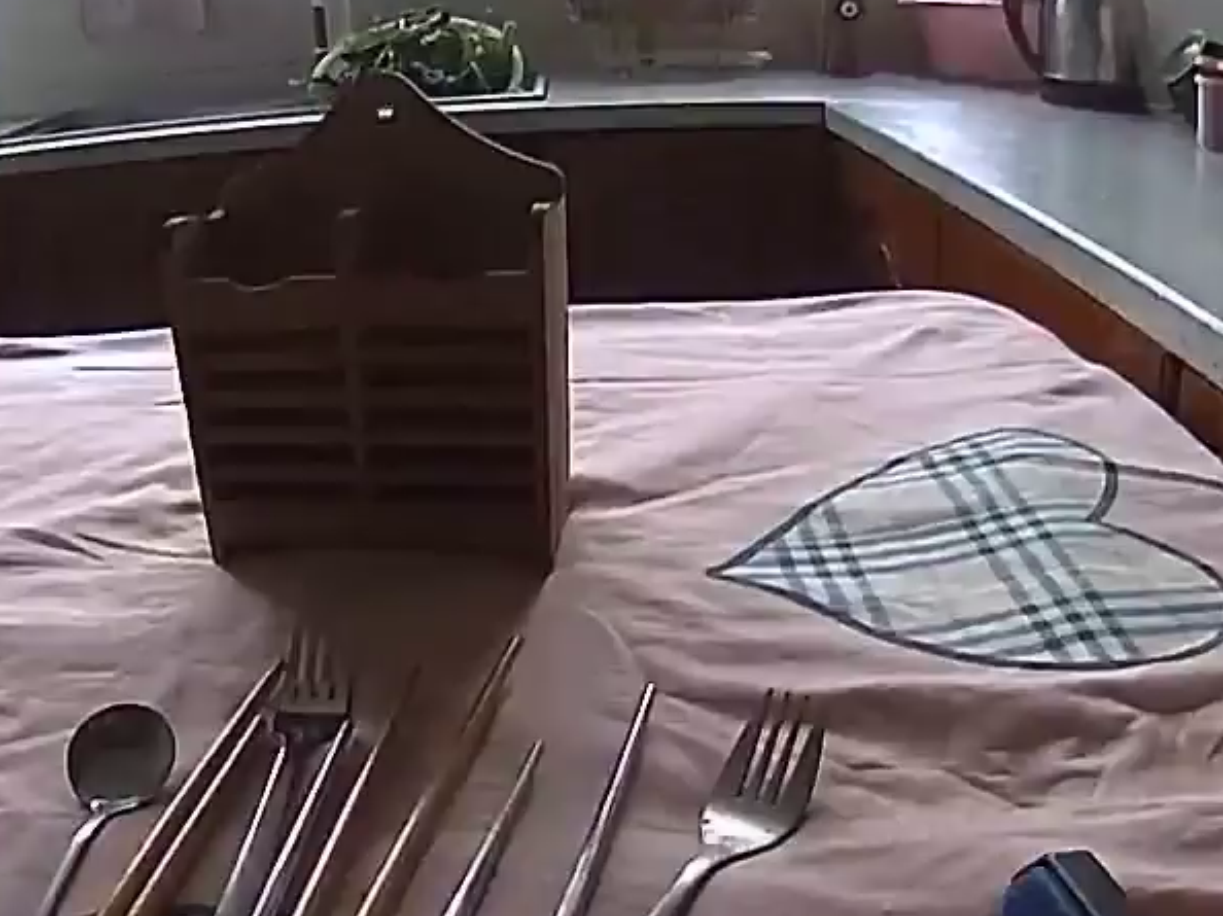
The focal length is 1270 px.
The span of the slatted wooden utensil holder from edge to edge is 0.15 m.
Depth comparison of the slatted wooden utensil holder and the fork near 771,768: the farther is the slatted wooden utensil holder.
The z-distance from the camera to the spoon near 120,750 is 0.40 m.
